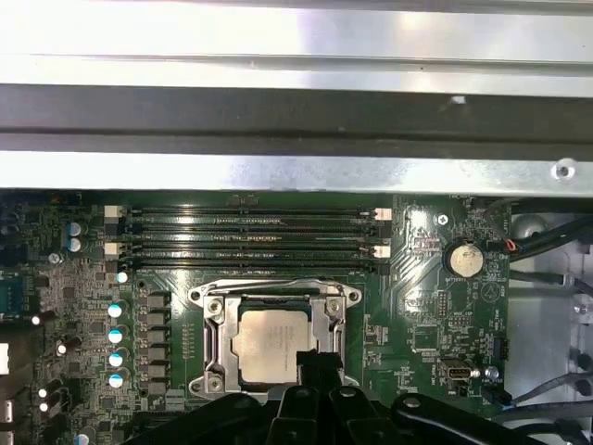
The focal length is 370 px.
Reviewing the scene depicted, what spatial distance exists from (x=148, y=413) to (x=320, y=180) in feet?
0.717

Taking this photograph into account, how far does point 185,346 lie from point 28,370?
0.093 metres

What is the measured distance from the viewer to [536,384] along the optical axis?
0.807 feet

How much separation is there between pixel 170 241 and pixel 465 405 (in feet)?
0.692

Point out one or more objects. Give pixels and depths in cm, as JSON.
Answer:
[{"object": "round coin battery", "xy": [463, 260], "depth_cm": 21.9}, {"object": "cpu", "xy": [263, 344], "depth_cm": 21.6}, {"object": "socket", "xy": [216, 319], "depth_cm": 22.0}]

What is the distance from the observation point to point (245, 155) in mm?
69

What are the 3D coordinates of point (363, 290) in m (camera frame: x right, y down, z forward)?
(0.041, 0.039, 0.225)

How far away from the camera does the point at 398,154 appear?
0.229 feet

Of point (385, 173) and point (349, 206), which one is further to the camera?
point (349, 206)

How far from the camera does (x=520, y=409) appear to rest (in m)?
0.198

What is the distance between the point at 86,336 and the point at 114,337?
23 millimetres

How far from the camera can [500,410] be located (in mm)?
218

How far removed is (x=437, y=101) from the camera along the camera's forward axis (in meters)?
0.068

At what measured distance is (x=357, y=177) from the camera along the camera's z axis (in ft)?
0.229

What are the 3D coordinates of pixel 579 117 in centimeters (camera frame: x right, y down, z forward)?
(5.4, -2.1, 6.9)

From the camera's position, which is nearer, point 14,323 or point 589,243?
point 14,323

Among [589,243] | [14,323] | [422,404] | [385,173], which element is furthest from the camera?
[589,243]

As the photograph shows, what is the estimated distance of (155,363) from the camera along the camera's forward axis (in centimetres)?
21.9
